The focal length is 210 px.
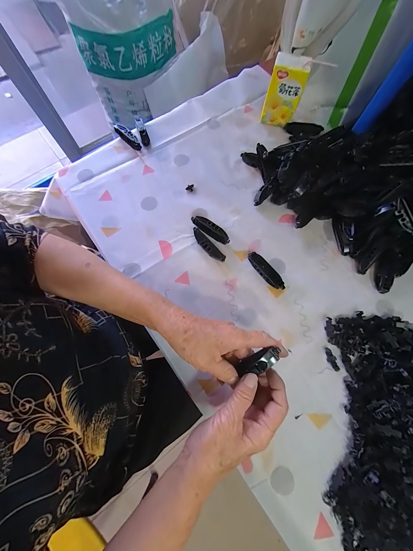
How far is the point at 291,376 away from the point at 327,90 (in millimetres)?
555

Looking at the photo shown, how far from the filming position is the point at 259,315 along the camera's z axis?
35.6 cm

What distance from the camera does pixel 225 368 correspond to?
0.248 metres

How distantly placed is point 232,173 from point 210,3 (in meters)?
0.691

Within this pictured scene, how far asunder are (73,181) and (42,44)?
1.810 m

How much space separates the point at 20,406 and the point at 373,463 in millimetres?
420

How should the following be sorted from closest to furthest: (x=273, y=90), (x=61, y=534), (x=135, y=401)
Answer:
1. (x=135, y=401)
2. (x=273, y=90)
3. (x=61, y=534)

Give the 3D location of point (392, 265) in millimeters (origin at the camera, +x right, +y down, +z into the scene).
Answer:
(322, -18, 368)

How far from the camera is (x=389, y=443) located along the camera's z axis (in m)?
0.277

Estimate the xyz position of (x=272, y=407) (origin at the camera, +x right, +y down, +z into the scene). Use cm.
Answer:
(7.5, 15.0, 24.1)

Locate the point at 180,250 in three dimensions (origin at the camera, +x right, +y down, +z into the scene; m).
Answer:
(-0.047, -0.047, 0.389)

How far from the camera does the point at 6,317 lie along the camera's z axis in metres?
0.220

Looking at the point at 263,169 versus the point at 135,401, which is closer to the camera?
the point at 135,401

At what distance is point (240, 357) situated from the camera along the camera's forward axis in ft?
0.897

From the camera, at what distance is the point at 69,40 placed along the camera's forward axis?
1.289 metres

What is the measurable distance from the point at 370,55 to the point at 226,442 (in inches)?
25.15

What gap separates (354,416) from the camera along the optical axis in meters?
0.306

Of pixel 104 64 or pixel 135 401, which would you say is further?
pixel 104 64

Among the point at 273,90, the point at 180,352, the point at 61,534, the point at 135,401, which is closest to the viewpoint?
the point at 180,352

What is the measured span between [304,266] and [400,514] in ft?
1.100

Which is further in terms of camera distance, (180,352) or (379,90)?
(379,90)

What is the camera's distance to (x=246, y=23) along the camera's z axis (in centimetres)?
69.7

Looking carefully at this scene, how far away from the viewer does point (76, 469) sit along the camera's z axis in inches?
9.15
